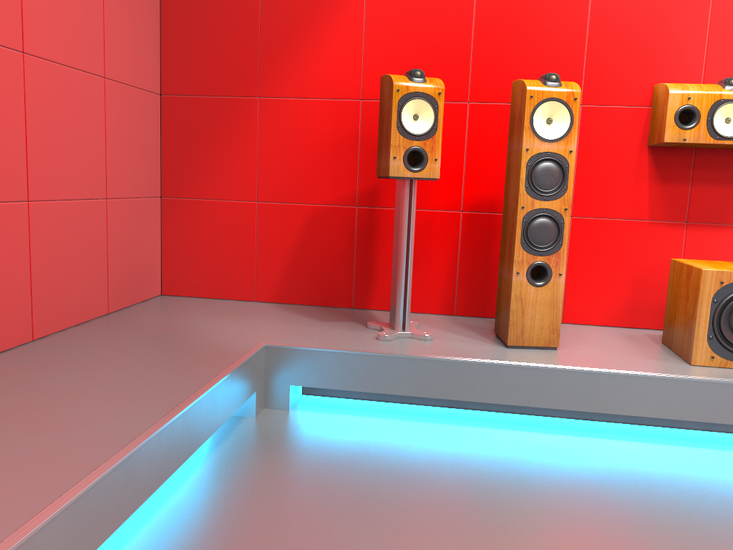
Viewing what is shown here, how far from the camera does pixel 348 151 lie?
3.02 meters

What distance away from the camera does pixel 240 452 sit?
79.6 inches

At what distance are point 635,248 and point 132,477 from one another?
236 cm

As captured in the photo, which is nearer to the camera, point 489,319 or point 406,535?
point 406,535

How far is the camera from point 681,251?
9.41 ft

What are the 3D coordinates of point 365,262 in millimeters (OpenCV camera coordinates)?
(-5, -61, 3085)

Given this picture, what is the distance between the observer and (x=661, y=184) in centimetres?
284

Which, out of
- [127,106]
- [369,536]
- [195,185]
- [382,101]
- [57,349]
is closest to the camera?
[369,536]

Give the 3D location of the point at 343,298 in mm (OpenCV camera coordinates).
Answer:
(-115, 115, 3127)

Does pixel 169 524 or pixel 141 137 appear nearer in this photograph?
pixel 169 524

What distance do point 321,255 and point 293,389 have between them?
33.7 inches

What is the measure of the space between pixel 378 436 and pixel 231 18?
2.08m

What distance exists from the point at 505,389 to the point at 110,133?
1931mm

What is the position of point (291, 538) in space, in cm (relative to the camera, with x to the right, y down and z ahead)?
(-18, 64, 155)

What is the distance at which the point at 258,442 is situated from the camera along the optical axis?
210cm

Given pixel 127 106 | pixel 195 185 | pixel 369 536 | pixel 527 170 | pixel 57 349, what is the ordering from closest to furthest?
pixel 369 536, pixel 57 349, pixel 527 170, pixel 127 106, pixel 195 185

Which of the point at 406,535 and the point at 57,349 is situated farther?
the point at 57,349

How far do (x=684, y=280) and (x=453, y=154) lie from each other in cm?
113

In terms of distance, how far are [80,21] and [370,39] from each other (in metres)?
1.23

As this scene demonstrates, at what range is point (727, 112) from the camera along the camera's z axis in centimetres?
257

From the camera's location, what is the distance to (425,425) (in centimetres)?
232

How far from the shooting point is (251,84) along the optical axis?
3.05m

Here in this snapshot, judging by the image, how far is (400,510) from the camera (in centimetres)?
170
